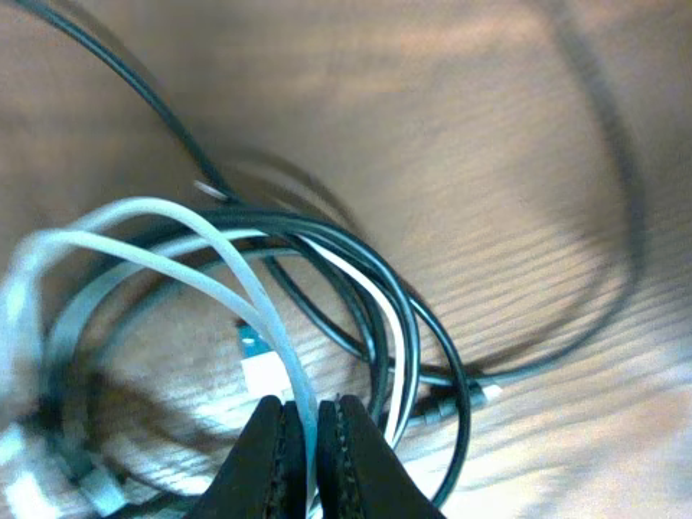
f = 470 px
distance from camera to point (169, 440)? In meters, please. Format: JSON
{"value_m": 0.170}
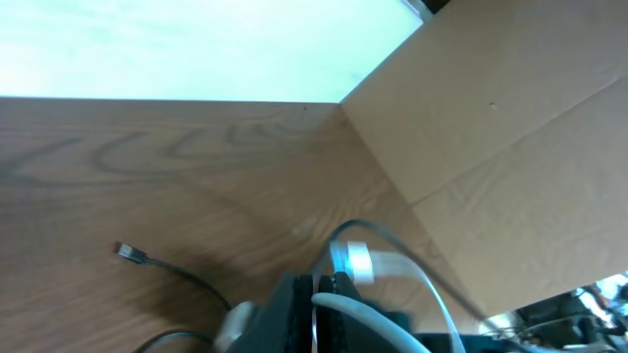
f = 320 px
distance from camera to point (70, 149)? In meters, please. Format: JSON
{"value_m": 0.396}
